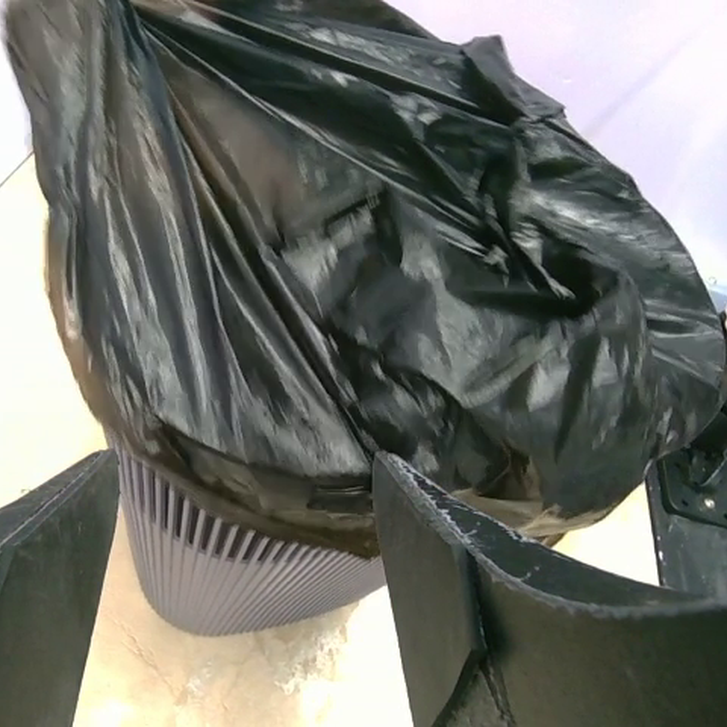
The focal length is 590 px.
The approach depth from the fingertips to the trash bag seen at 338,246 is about 95 mm.
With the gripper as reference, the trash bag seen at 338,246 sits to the right.
